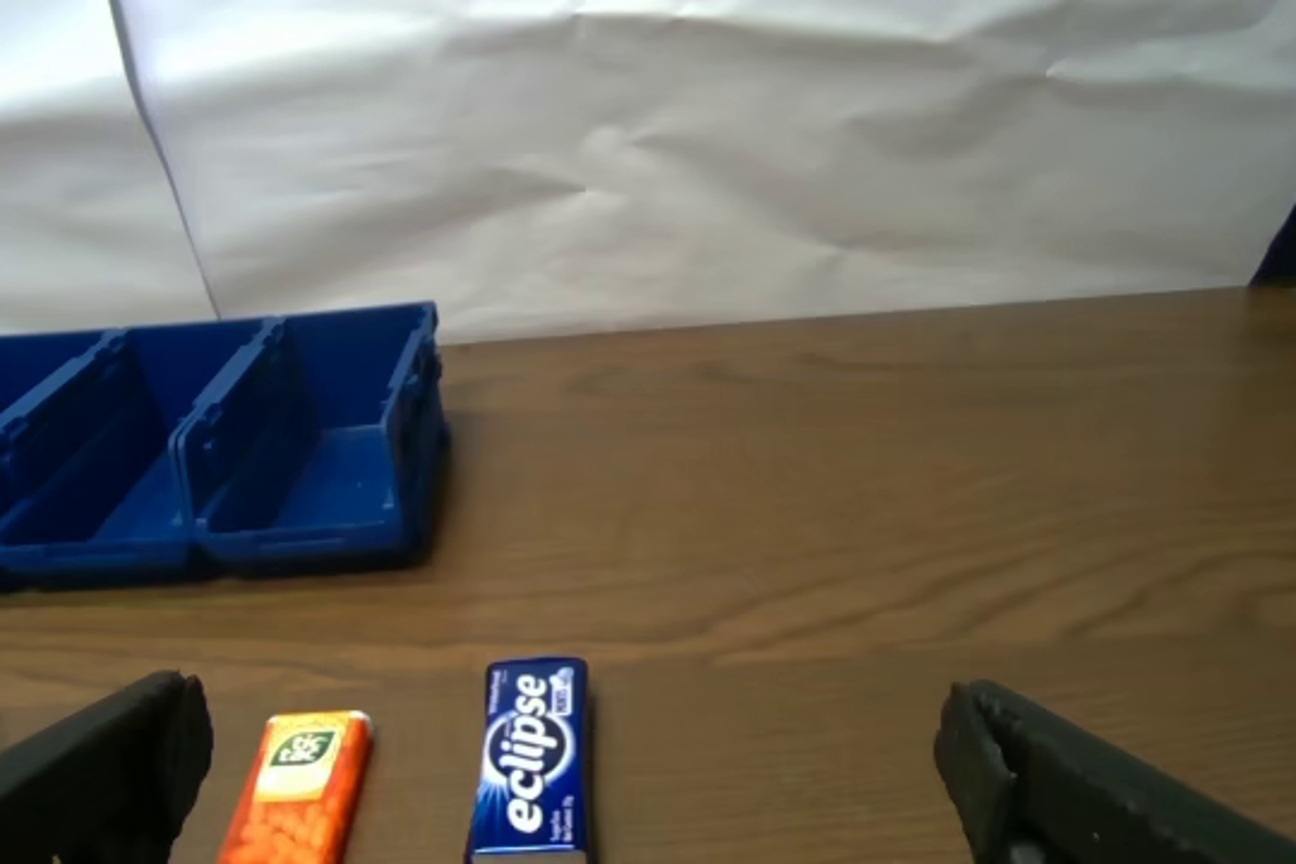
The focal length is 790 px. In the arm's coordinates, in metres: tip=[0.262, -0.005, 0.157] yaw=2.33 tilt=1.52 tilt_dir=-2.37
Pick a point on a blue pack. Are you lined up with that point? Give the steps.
Blue pack: at (534, 757)
Spot straight below the gripper: below the image
Error right in the image ≈ -0.032 m
Error up in the image ≈ 0.102 m
Image right, in the arm's axes = (cos(yaw), sin(yaw)) = (cos(2.33), sin(2.33)) = (-0.688, 0.725)
Image up, in the arm's axes = (-sin(yaw), cos(yaw)) = (-0.725, -0.688)
Move = error right × image right + error up × image up = -0.032 × (-0.688, 0.725) + 0.102 × (-0.725, -0.688) = (-0.052, -0.093) m
New position = tip + move = (0.262, -0.005) + (-0.052, -0.093) = (0.210, -0.098) m
Distance to move = √((-0.052)² + (-0.093)²) = 0.107 m
Lined up (within 0.02 m)? 0.107 ≥ 0.02, so no
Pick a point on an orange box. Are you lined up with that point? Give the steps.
Orange box: at (298, 781)
Spot straight below the gripper: below the image
Error right in the image ≈ -0.113 m
Error up in the image ≈ 0.097 m
Image right, in the arm's axes = (cos(yaw), sin(yaw)) = (cos(2.33), sin(2.33)) = (-0.688, 0.725)
Image up, in the arm's axes = (-sin(yaw), cos(yaw)) = (-0.725, -0.688)
Move = error right × image right + error up × image up = -0.113 × (-0.688, 0.725) + 0.097 × (-0.725, -0.688) = (0.007, -0.149) m
New position = tip + move = (0.262, -0.005) + (0.007, -0.149) = (0.269, -0.154) m
Distance to move = √(0.007² + (-0.149)²) = 0.149 m
Lined up (within 0.02 m)? 0.149 ≥ 0.02, so no
